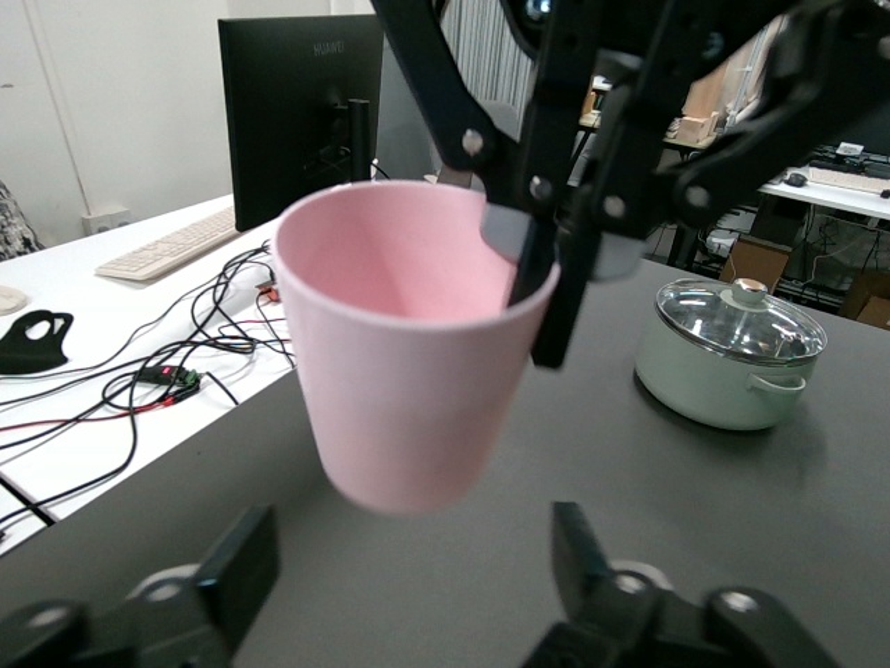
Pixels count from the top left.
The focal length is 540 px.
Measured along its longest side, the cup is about 11.3cm.
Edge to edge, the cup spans 7.6cm.
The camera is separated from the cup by 13.8cm.
